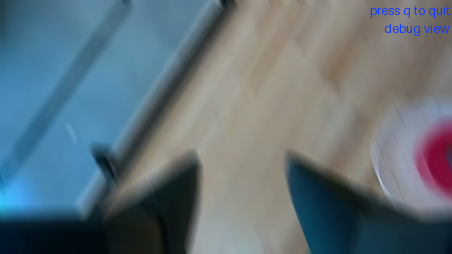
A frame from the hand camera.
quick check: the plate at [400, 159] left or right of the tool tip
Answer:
right
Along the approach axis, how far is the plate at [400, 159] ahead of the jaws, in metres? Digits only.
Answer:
0.241
